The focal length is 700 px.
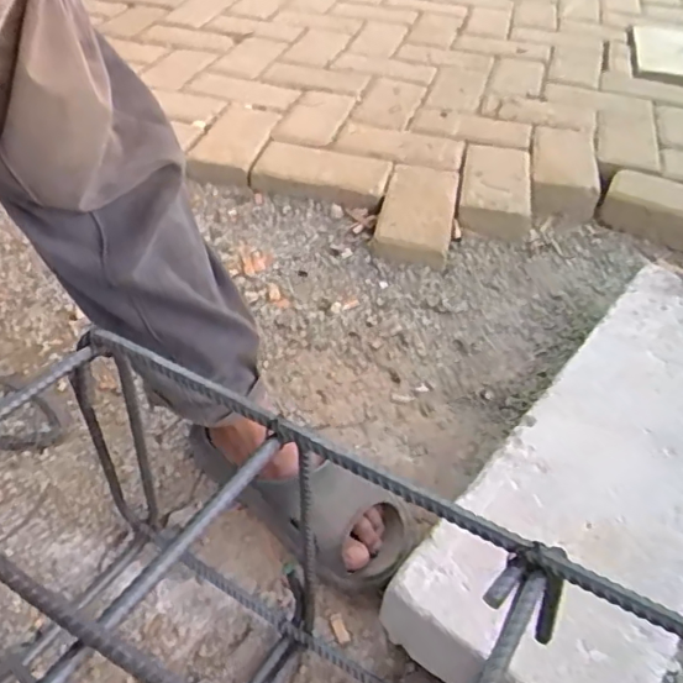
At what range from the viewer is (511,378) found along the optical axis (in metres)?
0.808

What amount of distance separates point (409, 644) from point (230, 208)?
0.692 m

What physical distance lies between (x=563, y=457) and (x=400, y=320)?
0.307 metres

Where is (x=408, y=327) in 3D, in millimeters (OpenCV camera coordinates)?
(83, -17, 875)

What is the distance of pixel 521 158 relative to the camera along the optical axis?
1079 millimetres

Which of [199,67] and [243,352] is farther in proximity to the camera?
[199,67]

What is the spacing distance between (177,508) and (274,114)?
72.6 cm

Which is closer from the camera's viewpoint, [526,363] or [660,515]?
[660,515]

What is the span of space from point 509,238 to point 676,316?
0.917ft

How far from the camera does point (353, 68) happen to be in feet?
4.340

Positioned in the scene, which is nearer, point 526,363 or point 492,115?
point 526,363

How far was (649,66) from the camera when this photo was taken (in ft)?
4.368

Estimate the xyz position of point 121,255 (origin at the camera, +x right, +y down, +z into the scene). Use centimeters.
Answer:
(-16.4, -6.5, 52.4)

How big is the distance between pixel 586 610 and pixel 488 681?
0.228 m

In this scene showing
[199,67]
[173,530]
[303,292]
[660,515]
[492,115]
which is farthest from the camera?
[199,67]

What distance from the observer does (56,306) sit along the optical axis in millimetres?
879

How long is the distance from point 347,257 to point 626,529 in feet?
1.714

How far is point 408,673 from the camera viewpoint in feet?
1.881

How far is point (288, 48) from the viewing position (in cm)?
136.9

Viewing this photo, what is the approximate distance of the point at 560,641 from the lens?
0.507 metres

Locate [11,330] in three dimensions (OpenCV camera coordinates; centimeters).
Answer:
(-40.5, -1.4, 86.0)

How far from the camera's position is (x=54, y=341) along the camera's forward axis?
2.764 feet

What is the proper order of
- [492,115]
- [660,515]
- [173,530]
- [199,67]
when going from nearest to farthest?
[660,515] < [173,530] < [492,115] < [199,67]
